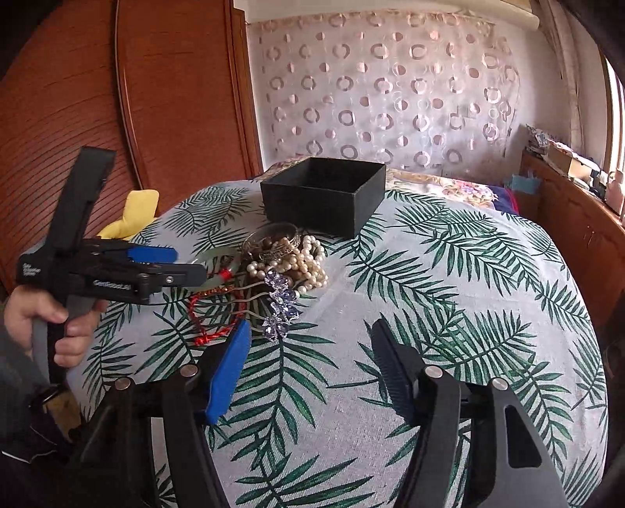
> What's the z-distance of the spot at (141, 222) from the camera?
0.569m
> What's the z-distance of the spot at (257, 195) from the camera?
0.409m
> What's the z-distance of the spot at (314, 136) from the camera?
1.997m
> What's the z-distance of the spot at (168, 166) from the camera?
0.842m
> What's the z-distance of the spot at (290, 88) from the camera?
1.757m
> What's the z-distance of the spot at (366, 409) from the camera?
0.127m
